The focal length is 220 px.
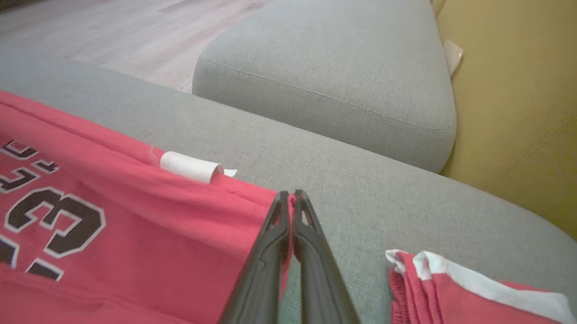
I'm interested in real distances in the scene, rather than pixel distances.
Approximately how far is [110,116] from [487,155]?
0.546 meters

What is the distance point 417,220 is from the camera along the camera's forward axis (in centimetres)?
21.7

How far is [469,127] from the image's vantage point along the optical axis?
412 millimetres

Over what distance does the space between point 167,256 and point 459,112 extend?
578mm

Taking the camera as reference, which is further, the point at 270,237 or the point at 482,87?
the point at 482,87

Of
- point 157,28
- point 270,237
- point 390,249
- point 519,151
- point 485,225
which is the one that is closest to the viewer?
point 270,237

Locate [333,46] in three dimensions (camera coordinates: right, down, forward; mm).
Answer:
(95, -285, 467)

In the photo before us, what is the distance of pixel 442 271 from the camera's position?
13.3cm

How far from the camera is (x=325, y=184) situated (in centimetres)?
22.8

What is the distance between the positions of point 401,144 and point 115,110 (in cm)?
43.8

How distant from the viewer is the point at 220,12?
1.453 metres

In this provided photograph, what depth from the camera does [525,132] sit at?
301mm

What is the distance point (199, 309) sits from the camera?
0.136m

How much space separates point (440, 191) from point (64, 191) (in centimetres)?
37.3

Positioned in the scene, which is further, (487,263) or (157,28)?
(157,28)

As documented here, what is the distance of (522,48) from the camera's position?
13.53 inches

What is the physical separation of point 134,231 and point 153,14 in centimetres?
175.4

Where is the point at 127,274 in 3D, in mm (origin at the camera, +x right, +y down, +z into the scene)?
(-107, 63, 145)

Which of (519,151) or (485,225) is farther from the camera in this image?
(519,151)

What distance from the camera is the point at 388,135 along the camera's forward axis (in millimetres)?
401

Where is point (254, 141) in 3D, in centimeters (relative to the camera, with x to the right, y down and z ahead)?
(-4.0, -4.5, 25.9)

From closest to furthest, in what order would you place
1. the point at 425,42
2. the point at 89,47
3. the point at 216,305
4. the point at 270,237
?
the point at 270,237, the point at 216,305, the point at 425,42, the point at 89,47

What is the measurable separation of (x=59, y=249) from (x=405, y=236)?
272 millimetres
